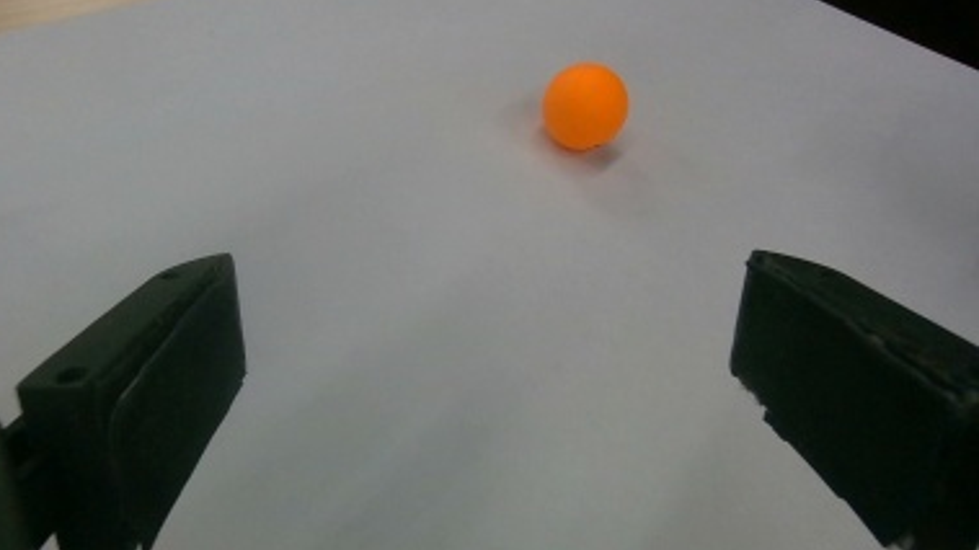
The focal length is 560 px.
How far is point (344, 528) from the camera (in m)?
0.159
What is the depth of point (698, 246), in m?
0.247
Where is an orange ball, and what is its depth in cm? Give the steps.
Pixel: (585, 104)
Edges: (543, 105), (628, 105)
Apparent size = 628 - 543 = 85 px
Actual size ≈ 3.8 cm
Depth = focal length × actual size / apparent size = 560 × 3.8 / 85 = 25.0 cm
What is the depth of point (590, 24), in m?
0.360
